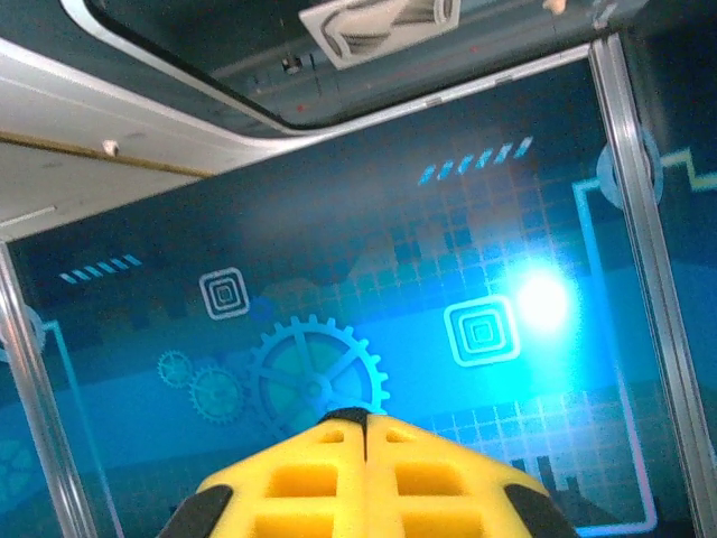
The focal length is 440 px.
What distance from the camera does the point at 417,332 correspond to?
782mm

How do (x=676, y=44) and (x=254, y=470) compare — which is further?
(x=676, y=44)

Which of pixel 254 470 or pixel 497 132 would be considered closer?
pixel 254 470

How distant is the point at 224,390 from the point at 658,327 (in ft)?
2.540

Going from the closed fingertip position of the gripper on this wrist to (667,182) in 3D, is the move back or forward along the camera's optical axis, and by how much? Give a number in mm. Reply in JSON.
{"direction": "forward", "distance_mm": 509}

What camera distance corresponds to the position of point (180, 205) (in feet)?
2.753

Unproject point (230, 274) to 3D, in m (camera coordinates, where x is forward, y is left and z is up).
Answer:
(0.840, 0.249, -0.001)

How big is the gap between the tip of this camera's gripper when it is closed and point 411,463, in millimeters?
23

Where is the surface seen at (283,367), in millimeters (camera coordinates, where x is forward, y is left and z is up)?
(841, 146, -179)

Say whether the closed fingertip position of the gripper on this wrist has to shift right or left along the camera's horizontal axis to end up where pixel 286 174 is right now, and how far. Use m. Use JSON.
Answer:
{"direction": "left", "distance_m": 0.135}

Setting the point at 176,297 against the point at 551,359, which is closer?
the point at 551,359

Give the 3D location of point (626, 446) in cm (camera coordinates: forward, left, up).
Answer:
(72.9, -44.8, -29.1)

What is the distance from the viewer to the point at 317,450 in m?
0.074

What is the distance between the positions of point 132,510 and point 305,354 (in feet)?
1.793

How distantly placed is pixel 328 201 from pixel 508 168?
0.309 metres

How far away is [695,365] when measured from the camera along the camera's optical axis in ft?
2.146

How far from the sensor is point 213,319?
0.859 meters

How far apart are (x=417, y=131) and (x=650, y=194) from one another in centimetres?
36.8

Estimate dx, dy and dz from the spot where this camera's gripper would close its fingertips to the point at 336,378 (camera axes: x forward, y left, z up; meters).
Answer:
(0.730, 0.046, -0.162)

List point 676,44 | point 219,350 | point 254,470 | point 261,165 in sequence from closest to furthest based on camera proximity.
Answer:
point 254,470
point 676,44
point 261,165
point 219,350

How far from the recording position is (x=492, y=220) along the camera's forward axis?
28.90 inches

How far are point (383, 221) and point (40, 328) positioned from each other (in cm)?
77.7

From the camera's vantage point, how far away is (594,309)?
716 millimetres

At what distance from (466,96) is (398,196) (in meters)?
0.196

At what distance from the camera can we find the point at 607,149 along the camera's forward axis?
0.680 metres

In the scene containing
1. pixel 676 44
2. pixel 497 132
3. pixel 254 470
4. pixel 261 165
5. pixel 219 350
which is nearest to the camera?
pixel 254 470

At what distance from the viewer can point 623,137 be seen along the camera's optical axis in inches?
25.67
